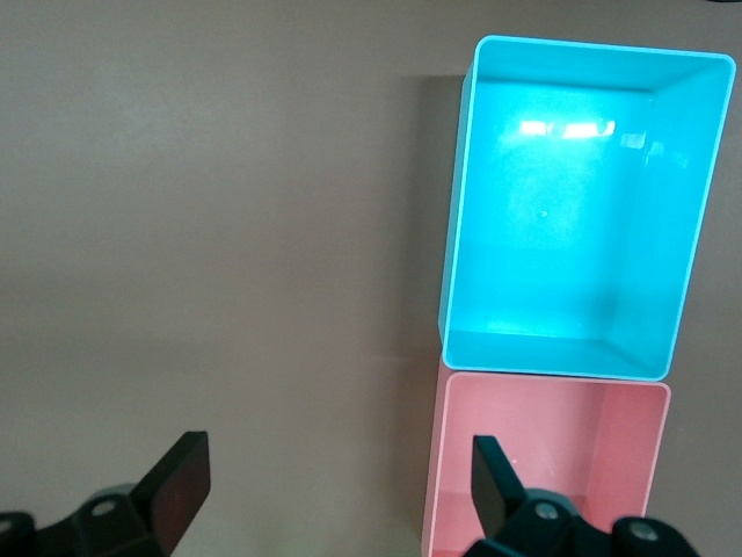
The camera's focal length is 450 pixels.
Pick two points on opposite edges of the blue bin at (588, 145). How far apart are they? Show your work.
Physical size ≈ 32.3 cm
Edges: (568, 375), (602, 45)
Apparent size = sqrt((602 - 568)^2 + (375 - 45)^2) = 332 px
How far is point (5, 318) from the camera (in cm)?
55.3
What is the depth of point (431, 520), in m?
0.529
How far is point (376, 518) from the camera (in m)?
0.613
